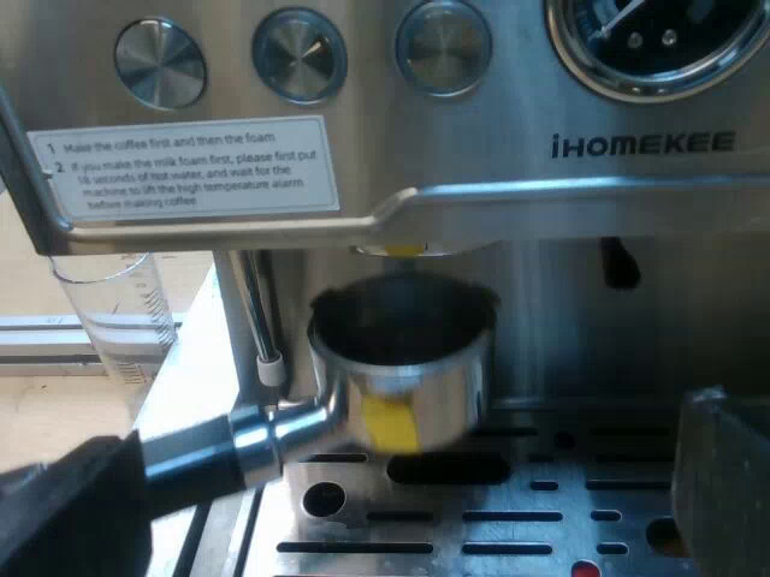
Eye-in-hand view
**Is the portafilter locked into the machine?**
No, it's detached

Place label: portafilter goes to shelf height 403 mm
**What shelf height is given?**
403 mm

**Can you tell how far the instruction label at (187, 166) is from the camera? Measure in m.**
0.179

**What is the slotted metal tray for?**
Catching drips and spills

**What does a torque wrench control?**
How tightly a fastener is turned

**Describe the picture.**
A portafilter with a dark handle and a yellow mark is held below the front of a stainless steel iHomekee espresso machine, above its slotted drip tray.

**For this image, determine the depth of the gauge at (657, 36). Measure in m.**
0.156

